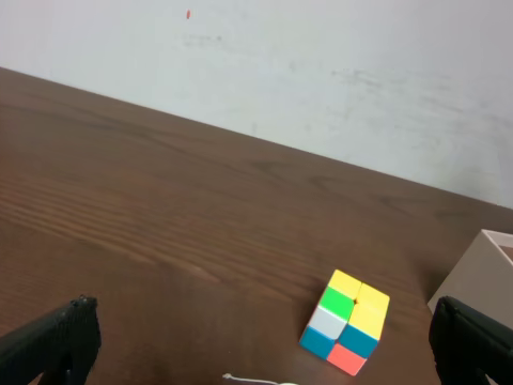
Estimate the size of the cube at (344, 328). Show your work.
True size ≈ 6.7 cm
Opposite edges: (328, 360), (367, 285)
Apparent size = √((367 - 328)² + (360 - 285)²) = 85 px
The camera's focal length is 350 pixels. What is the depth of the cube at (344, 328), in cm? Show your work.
Distance from the camera = focal length · true size / apparent size = 350 · 6.7 / 85 = 27.6 cm
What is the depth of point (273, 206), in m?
0.45
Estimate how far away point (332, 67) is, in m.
0.55
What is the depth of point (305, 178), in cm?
54.1
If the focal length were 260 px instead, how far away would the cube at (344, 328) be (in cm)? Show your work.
Distance from the camera = focal length · true size / apparent size = 260 · 6.7 / 85 = 20.5 cm
